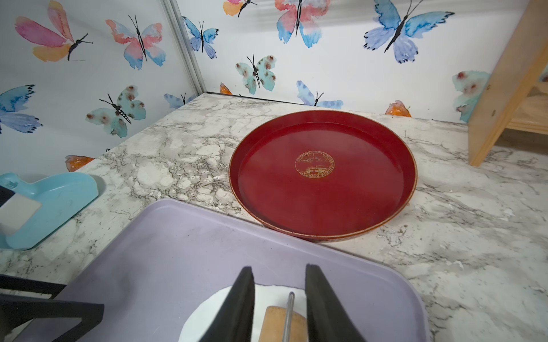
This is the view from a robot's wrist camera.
- pixel [382, 299] distance from lens (millimeters): 195
- pixel [415, 58] depth from viewpoint (millimeters): 388
- pixel [379, 206] distance from lens (millimeters): 269
- pixel [333, 39] distance from lens (millimeters): 442
- direct distance pixel [415, 58]–pixel [333, 39] (millimeters): 175
- straight-line distance pixel [135, 127] to pixel [163, 178] (millimeters): 329
